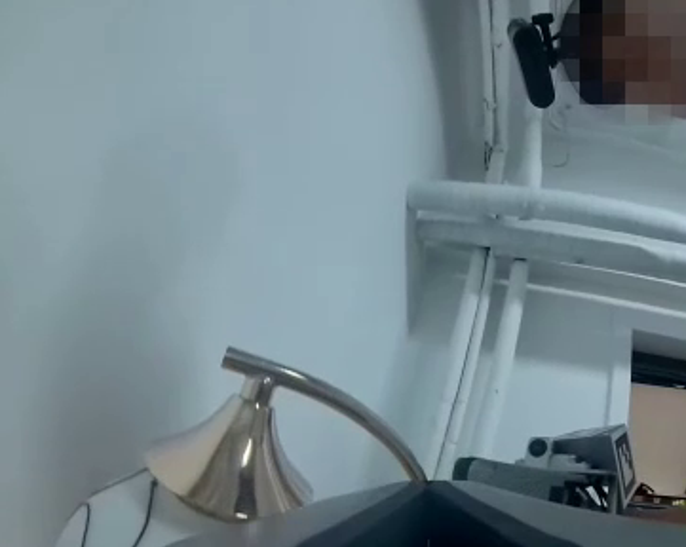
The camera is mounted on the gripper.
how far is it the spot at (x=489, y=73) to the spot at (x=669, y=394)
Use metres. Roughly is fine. 2.13 metres
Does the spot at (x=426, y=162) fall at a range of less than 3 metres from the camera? yep
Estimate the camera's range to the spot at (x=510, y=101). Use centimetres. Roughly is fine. 140 centimetres
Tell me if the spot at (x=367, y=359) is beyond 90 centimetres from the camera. yep
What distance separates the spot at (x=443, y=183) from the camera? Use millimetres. 1202 millimetres
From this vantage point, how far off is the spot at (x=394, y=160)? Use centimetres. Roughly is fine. 113 centimetres
